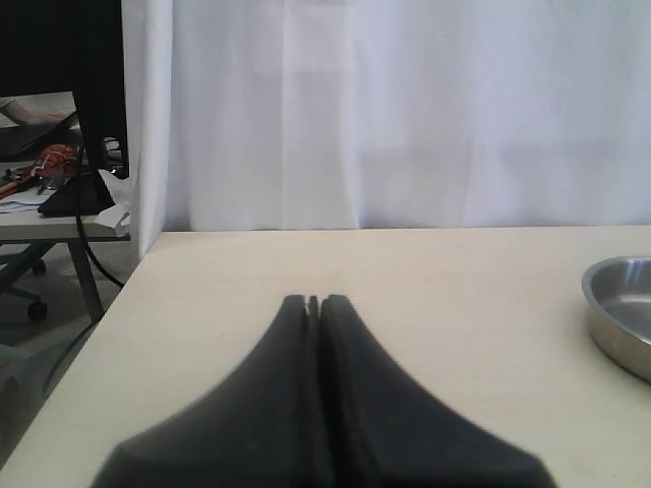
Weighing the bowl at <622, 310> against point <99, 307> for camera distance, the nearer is the bowl at <622, 310>.
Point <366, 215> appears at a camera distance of 708 mm.
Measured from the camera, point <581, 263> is 591 mm away.
